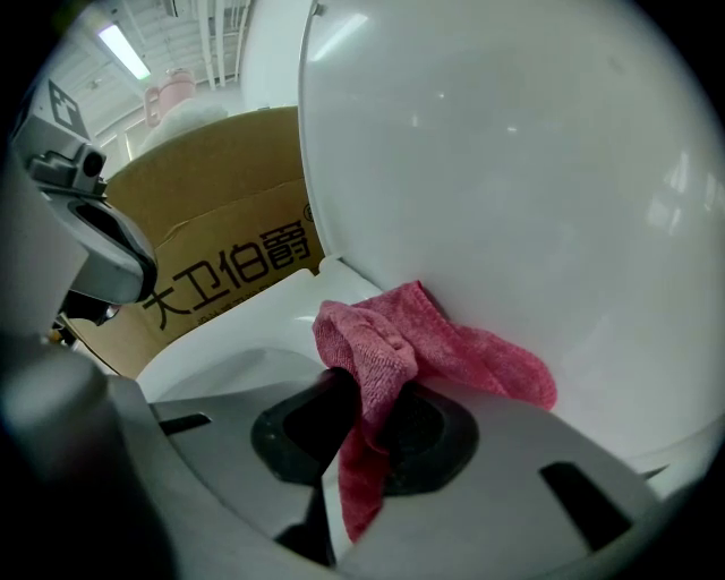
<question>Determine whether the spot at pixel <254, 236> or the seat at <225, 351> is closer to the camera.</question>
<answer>seat at <225, 351></answer>
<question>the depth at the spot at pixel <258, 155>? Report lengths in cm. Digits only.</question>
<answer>20.3</answer>
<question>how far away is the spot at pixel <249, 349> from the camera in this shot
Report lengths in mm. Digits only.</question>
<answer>162</answer>
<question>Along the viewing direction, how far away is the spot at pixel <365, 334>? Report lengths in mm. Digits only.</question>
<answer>95</answer>
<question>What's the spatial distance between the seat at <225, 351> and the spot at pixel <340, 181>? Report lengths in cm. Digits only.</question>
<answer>21.9</answer>
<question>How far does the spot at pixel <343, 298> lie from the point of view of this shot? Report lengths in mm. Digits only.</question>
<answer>171</answer>
